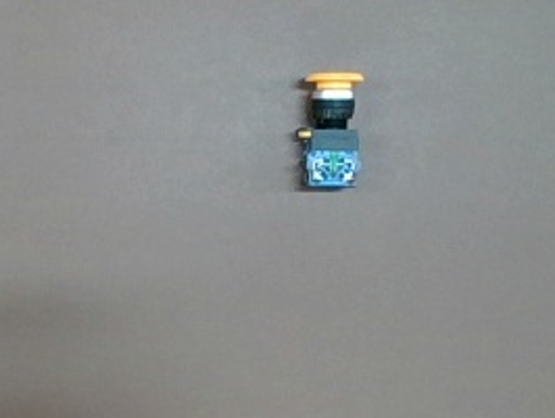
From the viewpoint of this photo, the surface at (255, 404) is 59.8 centimetres away.
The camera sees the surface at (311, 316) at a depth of 60.3 centimetres.
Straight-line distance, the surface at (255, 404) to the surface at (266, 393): 1.1 centimetres.
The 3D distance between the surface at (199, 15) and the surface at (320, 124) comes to 11.3 centimetres.
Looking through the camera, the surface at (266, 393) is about 59.9 centimetres away.
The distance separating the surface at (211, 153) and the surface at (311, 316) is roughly 13.9 centimetres.
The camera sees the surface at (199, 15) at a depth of 58.2 centimetres.
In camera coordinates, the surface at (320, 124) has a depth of 57.8 centimetres.
